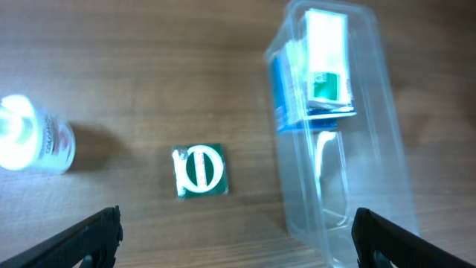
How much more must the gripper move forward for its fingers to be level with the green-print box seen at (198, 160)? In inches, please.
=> 7 in
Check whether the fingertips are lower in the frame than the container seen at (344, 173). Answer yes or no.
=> Yes
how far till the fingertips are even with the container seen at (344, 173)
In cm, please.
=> 24 cm
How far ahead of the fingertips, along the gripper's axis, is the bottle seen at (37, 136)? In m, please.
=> 0.11 m
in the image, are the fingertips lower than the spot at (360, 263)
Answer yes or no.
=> No
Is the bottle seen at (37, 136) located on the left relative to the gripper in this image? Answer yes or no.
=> Yes
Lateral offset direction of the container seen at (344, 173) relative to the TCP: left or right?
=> Right
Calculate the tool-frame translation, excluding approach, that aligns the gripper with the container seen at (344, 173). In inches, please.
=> 7 in right, then 6 in down
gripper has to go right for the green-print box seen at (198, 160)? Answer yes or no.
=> No
